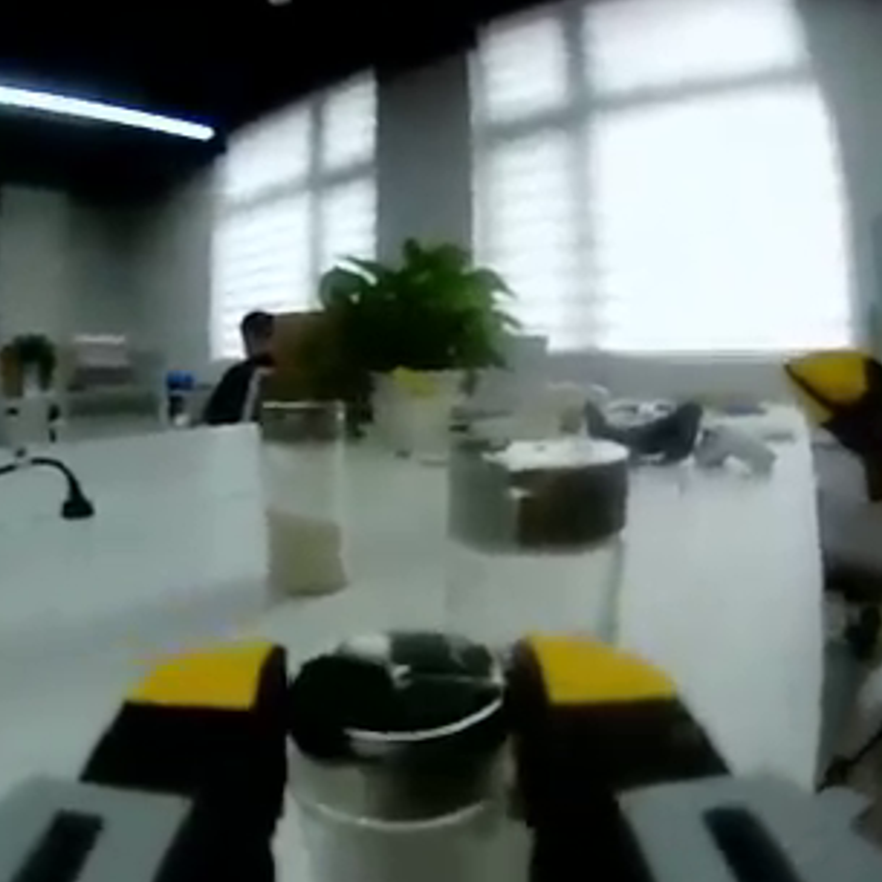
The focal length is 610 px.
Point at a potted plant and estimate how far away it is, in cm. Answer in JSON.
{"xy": [403, 336], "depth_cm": 107.7}
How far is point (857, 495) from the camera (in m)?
1.395
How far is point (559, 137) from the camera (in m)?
2.595
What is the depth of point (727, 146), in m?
2.106
